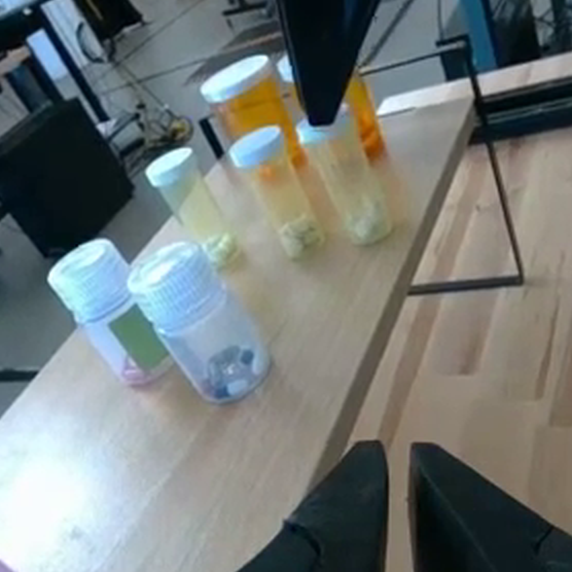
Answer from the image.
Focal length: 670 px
Input: Width of the white ribbed cap seen at (87,274) greater than 4.2 centimeters? Answer yes or no.
Output: No.
Input: How far away does the white ribbed cap seen at (87,274) sit from the point where this was shot? I need it in centimeters. No need to be exact. Reply in plain English.
Output: That's 28 centimeters.
